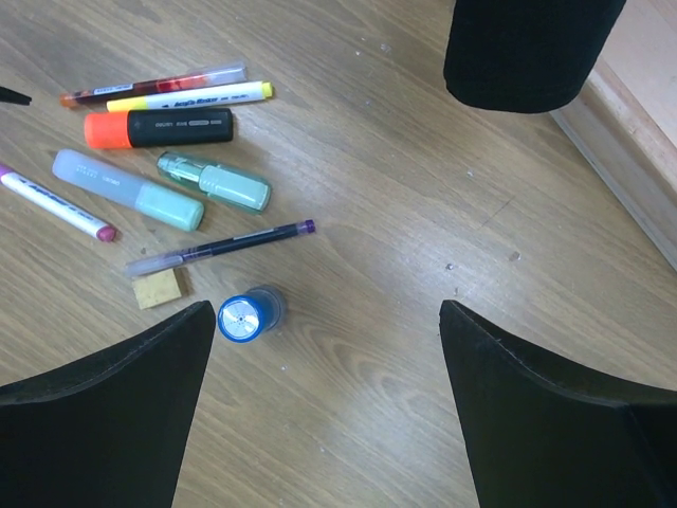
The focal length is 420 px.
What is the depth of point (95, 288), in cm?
31.2
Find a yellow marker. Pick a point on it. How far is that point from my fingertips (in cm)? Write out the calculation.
Where the fingertips would meet: pixel (324, 311), depth ≈ 14.9 cm
Yellow marker: pixel (255, 90), depth ≈ 29.9 cm
Ahead = object depth − fingertip depth = 29.9 − 14.9 = 15.0 cm
Right of the fingertips ≈ -5.6 cm
Down from the fingertips ≈ -13.9 cm
Total distance = √(ahead² + right² + down²) = √(15.0² + (-5.6)² + (-13.9)²) = 21.2 cm
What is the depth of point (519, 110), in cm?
19.9
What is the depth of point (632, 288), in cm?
29.0
